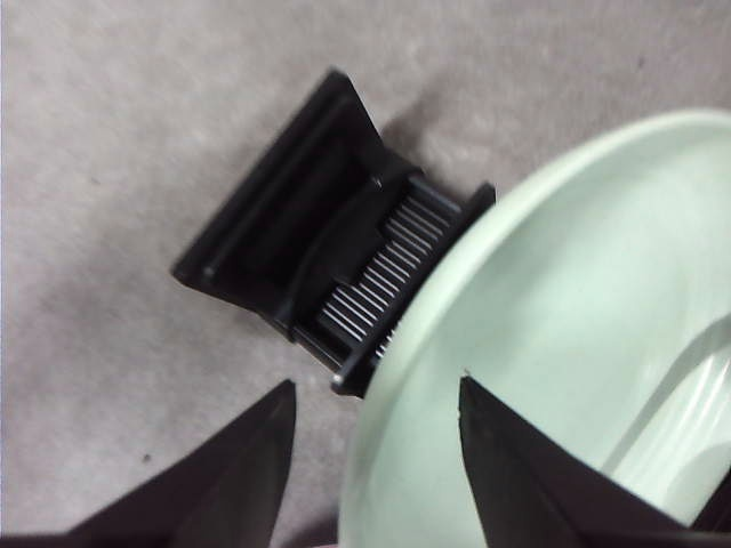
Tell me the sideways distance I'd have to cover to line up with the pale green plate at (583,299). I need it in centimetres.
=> right: 6.7 cm
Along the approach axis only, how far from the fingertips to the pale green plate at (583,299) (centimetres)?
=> 4.9 cm
